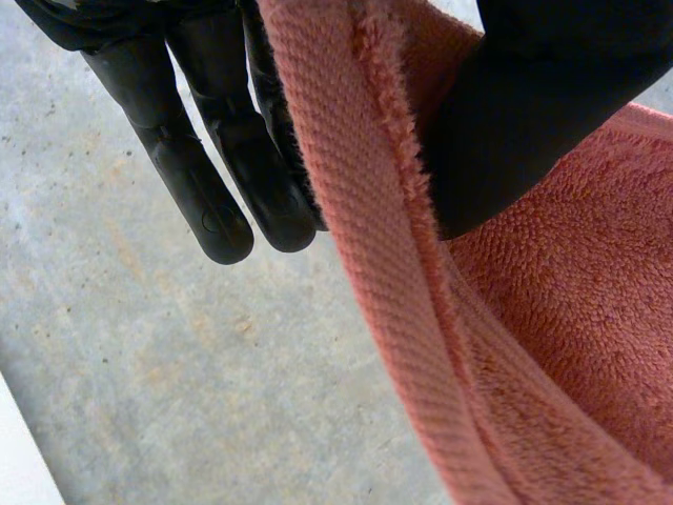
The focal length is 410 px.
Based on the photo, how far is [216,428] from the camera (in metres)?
0.60

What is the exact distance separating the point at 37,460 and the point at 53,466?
0.02 metres

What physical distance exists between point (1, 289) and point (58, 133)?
0.26m

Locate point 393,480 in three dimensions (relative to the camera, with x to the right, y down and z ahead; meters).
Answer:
(0.085, 0.339, 0.620)

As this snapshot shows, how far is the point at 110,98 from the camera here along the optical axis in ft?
2.21

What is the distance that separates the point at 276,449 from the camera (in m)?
0.61

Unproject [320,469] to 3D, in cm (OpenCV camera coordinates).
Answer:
(-2.6, 31.7, 61.0)

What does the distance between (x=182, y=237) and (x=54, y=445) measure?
340 mm

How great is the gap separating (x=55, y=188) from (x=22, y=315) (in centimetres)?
19.6

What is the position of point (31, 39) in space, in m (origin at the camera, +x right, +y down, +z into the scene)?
(-0.503, -0.356, 0.673)

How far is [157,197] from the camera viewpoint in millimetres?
653

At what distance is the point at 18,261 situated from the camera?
610mm

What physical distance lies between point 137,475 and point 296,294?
0.34 metres

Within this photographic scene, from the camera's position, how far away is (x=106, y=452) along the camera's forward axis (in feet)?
1.90

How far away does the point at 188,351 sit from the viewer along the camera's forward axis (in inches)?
24.27

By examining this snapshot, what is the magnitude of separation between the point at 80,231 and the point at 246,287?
10.53 inches

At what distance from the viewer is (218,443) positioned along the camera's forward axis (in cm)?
59.9

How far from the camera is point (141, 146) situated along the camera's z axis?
26.17 inches
